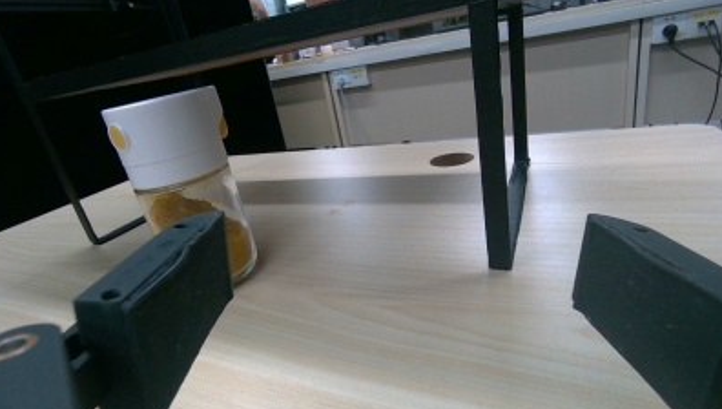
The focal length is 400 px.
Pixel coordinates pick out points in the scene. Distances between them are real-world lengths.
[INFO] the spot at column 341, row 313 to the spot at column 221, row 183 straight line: 126 mm
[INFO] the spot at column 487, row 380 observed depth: 184 mm
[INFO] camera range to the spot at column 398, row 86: 1475 mm
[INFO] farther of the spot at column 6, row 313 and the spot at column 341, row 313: The spot at column 6, row 313
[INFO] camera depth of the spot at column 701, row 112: 1125 mm
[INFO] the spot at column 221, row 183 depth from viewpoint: 285 mm
